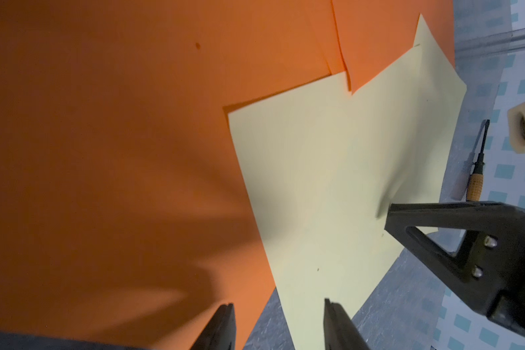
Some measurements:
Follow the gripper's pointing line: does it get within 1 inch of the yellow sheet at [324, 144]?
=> no
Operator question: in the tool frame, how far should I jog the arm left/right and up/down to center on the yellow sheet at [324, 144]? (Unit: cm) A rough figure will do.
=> 3 to the right / 5 up
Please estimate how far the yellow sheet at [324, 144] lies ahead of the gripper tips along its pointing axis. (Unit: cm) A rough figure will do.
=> 7
